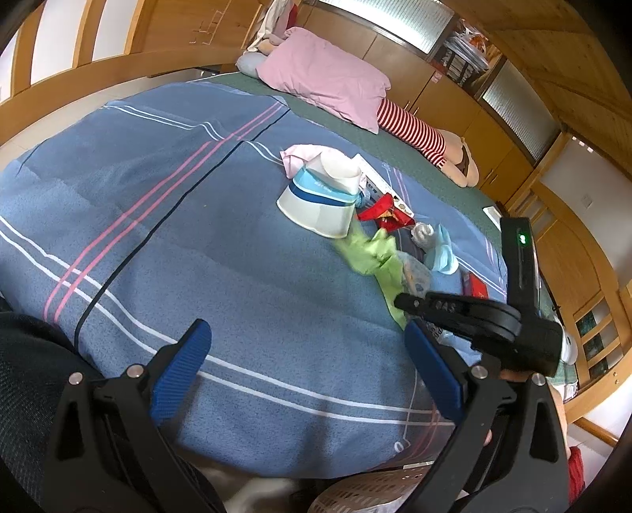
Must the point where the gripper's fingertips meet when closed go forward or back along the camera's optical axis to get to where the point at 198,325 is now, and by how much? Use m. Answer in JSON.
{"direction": "back", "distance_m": 0.034}

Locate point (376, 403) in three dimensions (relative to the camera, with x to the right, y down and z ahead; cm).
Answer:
(6.2, 13.3, 17.9)

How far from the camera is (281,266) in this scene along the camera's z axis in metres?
0.233

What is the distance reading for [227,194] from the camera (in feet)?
0.865

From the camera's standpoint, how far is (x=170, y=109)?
0.340 metres

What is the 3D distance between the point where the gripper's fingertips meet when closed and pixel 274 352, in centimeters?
6.6

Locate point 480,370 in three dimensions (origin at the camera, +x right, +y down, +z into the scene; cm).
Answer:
(6.2, 4.2, 6.2)

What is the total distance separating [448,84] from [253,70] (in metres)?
1.112

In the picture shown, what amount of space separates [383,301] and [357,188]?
0.417 ft

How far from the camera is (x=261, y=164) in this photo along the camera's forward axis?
1.090 feet

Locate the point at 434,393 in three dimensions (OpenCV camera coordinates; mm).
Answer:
(49, 54, 72)

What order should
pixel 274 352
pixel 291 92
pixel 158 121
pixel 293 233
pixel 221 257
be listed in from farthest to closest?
pixel 291 92 → pixel 158 121 → pixel 293 233 → pixel 221 257 → pixel 274 352

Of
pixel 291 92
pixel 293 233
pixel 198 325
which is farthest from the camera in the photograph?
pixel 291 92

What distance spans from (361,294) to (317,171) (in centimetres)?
13.6

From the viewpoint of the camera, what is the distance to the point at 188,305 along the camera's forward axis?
0.168 m

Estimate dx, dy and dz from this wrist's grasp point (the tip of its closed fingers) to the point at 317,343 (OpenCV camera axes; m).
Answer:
(0.010, 0.041, 0.065)

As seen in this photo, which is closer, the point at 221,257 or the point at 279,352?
the point at 279,352

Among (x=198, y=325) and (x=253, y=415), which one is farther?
(x=253, y=415)

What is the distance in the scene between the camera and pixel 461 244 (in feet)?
1.582

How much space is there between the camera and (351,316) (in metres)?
0.229

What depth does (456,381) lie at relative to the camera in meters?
0.062

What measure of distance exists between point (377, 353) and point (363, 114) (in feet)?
2.712

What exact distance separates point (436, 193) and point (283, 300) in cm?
65.3

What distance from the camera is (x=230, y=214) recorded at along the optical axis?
24.6cm

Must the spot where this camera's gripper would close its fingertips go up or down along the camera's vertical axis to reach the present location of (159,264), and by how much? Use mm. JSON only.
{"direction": "up", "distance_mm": 26}

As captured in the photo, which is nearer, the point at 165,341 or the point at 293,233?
the point at 165,341

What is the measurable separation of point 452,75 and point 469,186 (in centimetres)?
79.5
